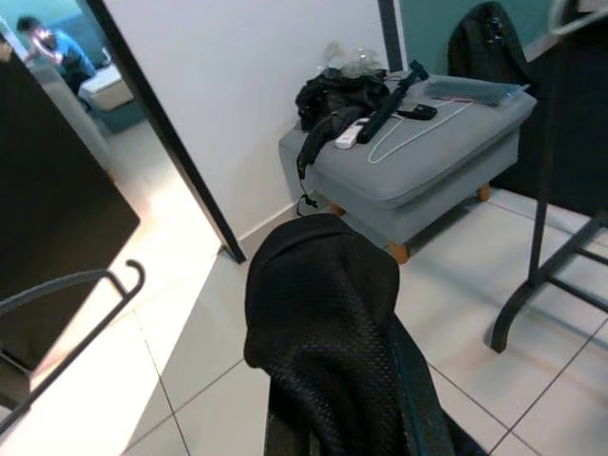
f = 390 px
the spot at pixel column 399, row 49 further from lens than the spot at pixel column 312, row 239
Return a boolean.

true

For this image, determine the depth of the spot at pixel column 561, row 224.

approx. 39.9 in

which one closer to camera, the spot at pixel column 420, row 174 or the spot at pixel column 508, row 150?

the spot at pixel column 420, row 174

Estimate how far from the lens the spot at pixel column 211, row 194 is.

approx. 45.0 in

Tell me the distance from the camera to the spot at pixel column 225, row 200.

approx. 46.5 in

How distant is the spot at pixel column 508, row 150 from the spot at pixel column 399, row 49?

approx. 21.8 in

